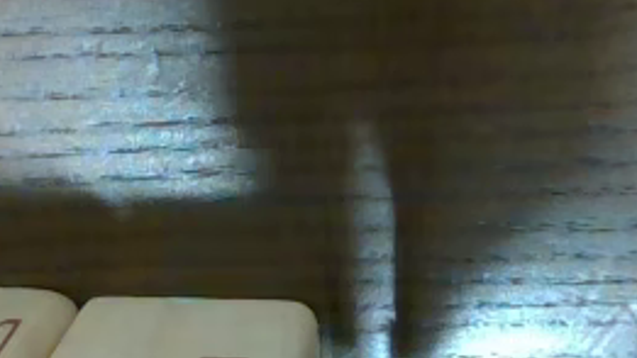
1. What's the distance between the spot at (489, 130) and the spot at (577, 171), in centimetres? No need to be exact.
1 cm
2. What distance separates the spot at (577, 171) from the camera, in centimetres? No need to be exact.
9 cm
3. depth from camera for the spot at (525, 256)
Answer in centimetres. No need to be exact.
9 cm
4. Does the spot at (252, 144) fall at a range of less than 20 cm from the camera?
yep
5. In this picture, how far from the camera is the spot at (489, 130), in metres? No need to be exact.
0.08 m
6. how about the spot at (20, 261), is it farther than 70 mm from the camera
yep
